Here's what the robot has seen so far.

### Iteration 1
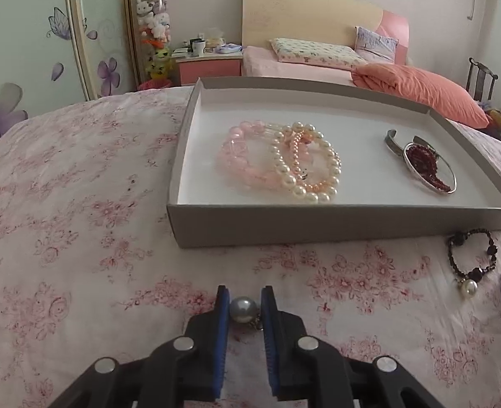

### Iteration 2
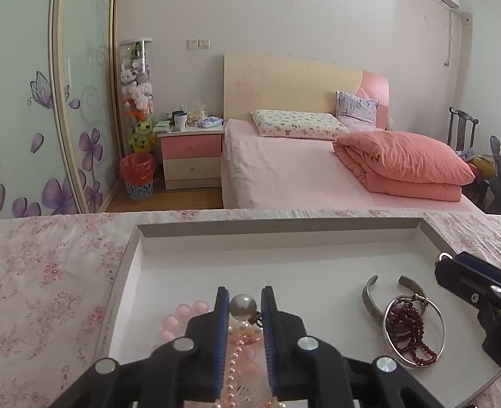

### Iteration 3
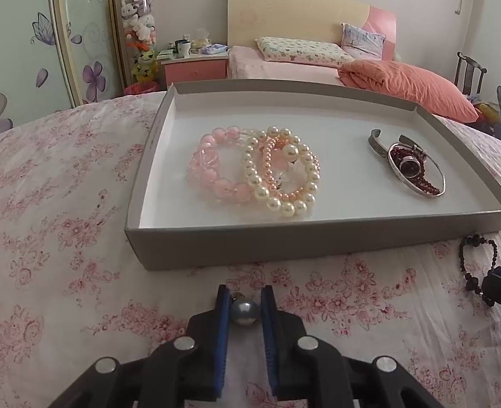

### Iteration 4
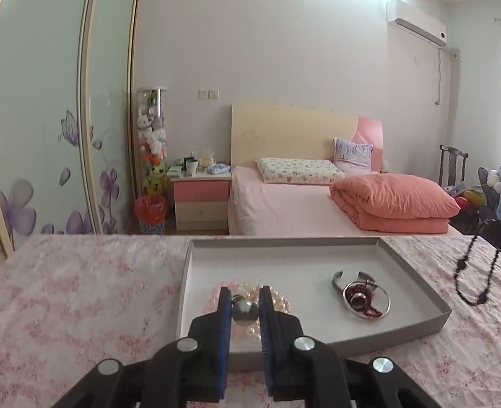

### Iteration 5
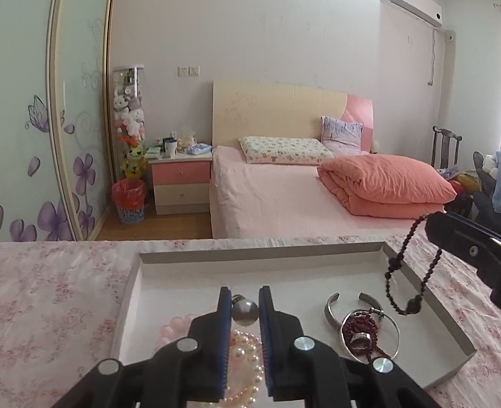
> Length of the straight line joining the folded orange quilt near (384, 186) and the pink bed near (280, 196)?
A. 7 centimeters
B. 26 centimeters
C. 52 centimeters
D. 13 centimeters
C.
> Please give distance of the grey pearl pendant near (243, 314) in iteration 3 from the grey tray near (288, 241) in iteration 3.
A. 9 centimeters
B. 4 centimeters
B.
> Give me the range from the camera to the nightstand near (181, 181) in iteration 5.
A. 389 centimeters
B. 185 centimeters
B.
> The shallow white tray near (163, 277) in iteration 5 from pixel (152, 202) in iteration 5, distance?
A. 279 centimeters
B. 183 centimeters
B.
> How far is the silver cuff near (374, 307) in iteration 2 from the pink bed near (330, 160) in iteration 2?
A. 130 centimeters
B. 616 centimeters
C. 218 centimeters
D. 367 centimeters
A.
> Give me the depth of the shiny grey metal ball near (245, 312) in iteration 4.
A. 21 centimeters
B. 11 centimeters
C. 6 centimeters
B.
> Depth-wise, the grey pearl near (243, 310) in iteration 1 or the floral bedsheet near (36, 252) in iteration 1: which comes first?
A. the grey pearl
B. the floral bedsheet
A.
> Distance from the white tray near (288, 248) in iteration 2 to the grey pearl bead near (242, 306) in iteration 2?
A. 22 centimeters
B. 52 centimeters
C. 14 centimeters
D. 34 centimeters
C.
